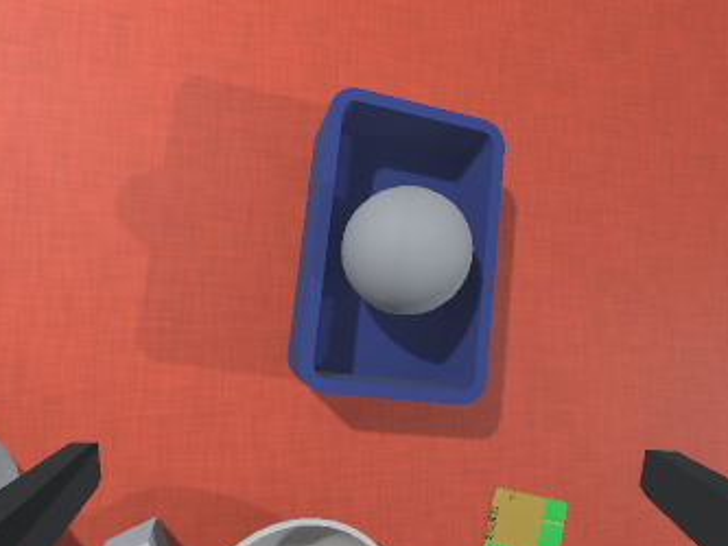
How far is pixel (x=165, y=66) from where the picture was taken? Round it. About 9 inches.
Compute the depth of the tray at (x=353, y=326) in camera coordinates. Round it. About 10 inches.
Judging from the image, how far is the ball at (x=407, y=250) from the tray at (x=353, y=326)? Round it. About 3 inches.
What depth does the camera see pixel (x=488, y=418) at? Round it. About 11 inches.
How far does the ball at (x=407, y=250) lie from the point of view of this shot? Round it. About 7 inches.
Say the depth of pixel (x=517, y=317). Round it. About 11 inches.
